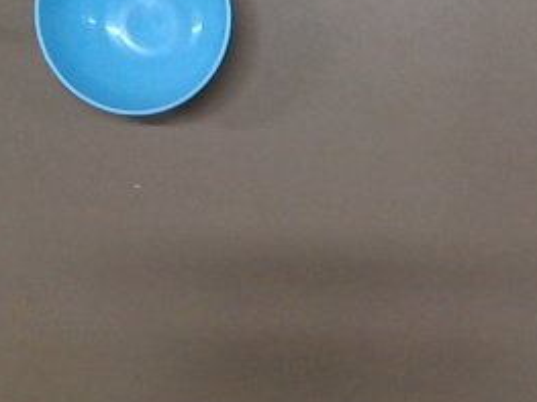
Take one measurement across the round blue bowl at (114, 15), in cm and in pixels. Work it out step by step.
True size ≈ 13.1 cm
Endpoints: (35, 15), (229, 15)
Size in the image = 229 - 35 = 194 px
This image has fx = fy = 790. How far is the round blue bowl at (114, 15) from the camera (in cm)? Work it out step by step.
Depth = focal length · true size / size in the image = 790 · 13.1 / 194 = 53.3 cm
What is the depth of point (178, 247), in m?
0.606
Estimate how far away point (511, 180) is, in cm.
59.3
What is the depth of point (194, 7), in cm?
56.8
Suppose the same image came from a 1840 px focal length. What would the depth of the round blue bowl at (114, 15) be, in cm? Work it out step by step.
Depth = focal length · true size / size in the image = 1840 · 13.1 / 194 = 124.2 cm
